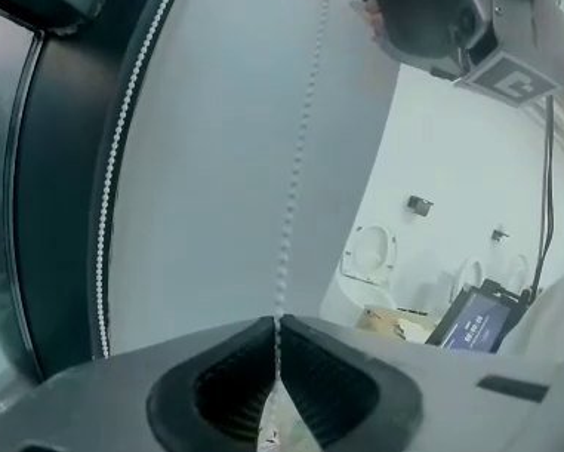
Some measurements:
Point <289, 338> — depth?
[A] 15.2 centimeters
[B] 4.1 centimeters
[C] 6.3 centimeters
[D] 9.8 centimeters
D

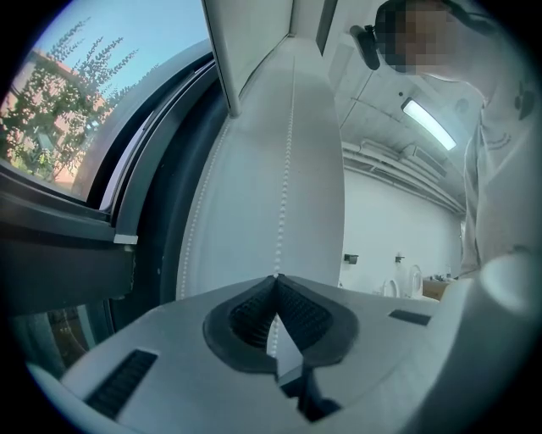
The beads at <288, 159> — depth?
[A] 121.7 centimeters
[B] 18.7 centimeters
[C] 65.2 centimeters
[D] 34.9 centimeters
B

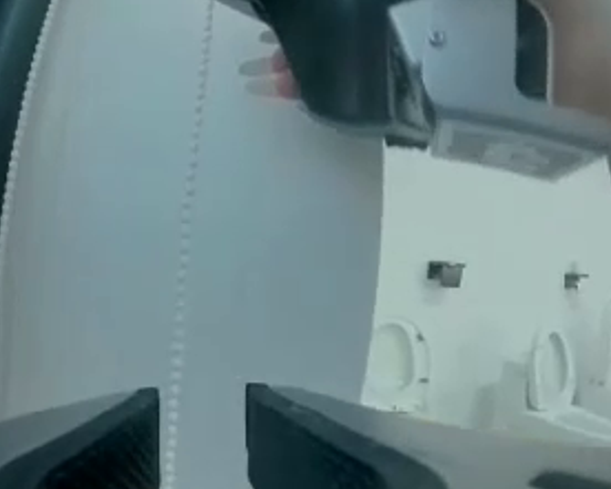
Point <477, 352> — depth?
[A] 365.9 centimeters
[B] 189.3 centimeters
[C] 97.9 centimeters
B

